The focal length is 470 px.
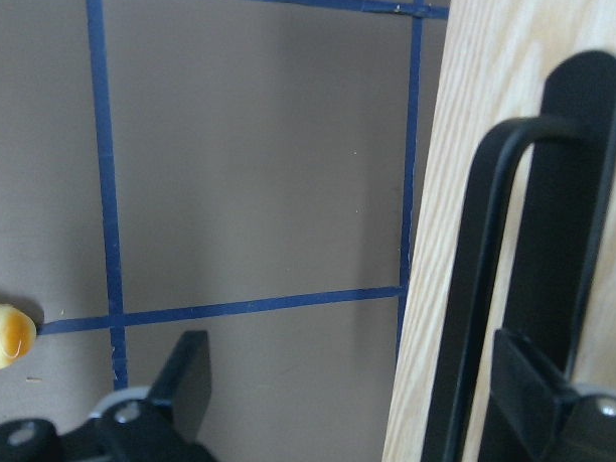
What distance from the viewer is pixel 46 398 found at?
34.2 centimetres

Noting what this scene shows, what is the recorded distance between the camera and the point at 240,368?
384 mm

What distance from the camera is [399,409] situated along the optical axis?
0.758 ft

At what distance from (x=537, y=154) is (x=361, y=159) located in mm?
231

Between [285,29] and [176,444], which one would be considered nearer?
[176,444]

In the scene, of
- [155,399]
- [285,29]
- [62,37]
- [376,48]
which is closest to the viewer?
[155,399]

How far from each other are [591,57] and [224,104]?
9.91 inches

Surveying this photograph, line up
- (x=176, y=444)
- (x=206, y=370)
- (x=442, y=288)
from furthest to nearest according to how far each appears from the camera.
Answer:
1. (x=442, y=288)
2. (x=206, y=370)
3. (x=176, y=444)

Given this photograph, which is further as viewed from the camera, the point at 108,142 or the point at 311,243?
the point at 311,243

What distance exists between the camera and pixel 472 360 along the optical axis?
140 mm

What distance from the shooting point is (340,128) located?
372 millimetres

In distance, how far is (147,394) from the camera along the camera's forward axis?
110 mm

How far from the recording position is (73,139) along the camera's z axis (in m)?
0.316

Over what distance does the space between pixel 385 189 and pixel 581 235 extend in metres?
0.256

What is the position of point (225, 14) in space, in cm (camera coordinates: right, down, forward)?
(-5.8, -15.2, 33.1)

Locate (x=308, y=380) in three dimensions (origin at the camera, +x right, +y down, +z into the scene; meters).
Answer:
(0.000, 0.129, 0.406)

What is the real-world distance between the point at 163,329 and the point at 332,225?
154mm

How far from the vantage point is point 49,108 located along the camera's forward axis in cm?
30.8

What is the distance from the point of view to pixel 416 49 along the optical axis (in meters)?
0.379

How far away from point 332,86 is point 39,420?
1.027 ft

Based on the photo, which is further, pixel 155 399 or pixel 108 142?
pixel 108 142

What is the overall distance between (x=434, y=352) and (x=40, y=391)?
0.945ft

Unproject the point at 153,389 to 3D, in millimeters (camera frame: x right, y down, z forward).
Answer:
(-36, 37, 111)
